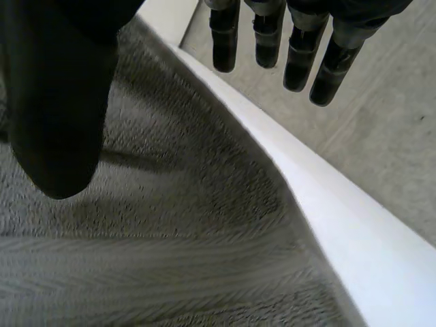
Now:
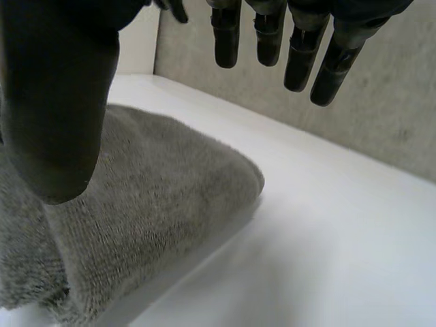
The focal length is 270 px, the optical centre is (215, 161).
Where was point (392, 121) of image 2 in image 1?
out of view
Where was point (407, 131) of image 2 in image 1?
out of view
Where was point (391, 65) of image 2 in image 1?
out of view
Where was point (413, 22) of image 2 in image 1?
out of view
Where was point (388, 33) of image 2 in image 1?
out of view
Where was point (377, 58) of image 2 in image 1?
out of view
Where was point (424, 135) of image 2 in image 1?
out of view
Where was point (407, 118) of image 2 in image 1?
out of view
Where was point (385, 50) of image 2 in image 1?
out of view
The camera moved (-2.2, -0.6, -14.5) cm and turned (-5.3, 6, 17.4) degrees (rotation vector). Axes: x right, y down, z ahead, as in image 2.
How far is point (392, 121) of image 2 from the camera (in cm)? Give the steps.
Same point in image 1: out of view, so can't triangulate
Depth ≈ 56.2 cm
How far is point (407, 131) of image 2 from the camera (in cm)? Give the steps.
Same point in image 1: out of view, so can't triangulate
Depth ≈ 55.1 cm
